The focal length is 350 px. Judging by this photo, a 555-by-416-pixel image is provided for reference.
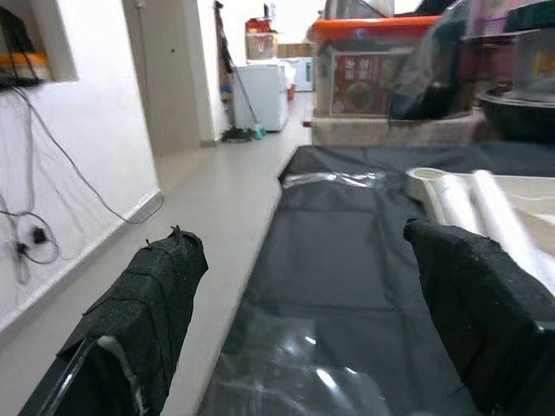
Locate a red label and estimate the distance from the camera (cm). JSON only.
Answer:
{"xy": [360, 82], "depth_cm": 105.5}

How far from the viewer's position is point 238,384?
0.253 m

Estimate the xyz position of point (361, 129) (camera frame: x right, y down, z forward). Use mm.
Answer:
(244, -236, 1076)

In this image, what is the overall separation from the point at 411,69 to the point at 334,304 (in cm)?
90.1

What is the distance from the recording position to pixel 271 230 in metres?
0.455

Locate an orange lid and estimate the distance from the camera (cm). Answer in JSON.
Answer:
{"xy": [375, 23], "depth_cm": 99.0}

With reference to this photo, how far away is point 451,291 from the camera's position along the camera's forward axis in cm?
8.1

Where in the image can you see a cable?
[40, 233]

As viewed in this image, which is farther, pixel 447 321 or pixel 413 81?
pixel 413 81

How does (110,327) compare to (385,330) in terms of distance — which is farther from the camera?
(385,330)

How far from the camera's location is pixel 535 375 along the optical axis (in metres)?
0.060

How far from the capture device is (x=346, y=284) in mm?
351

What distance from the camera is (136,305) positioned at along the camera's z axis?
0.219 feet

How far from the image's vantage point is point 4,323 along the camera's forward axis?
114.5 cm

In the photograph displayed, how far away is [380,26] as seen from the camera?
99.2 cm

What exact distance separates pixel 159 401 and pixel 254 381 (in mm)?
197

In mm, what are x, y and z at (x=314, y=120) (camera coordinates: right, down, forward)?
(103, -266, 1091)

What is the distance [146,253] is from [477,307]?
0.075 meters

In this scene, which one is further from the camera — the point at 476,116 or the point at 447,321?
the point at 476,116

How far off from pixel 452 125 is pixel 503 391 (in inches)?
43.46
